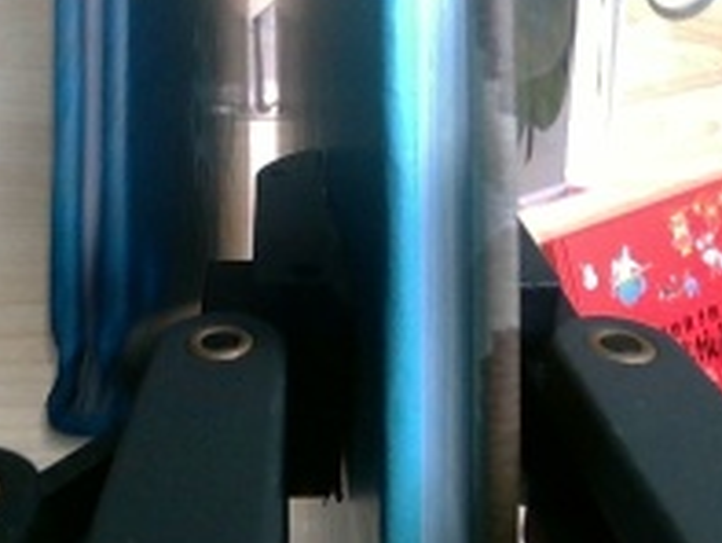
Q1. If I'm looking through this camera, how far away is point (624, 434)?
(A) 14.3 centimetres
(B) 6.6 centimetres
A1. B

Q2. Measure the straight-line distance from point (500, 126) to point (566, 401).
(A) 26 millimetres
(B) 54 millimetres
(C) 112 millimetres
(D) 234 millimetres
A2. A

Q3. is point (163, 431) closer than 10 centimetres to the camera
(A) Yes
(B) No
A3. A

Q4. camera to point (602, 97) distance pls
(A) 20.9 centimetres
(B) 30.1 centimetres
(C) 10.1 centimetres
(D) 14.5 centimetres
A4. B

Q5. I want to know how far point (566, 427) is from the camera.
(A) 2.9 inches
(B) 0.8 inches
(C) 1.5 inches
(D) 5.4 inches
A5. A

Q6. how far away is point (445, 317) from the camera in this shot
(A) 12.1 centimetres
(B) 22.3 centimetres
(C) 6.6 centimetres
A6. C

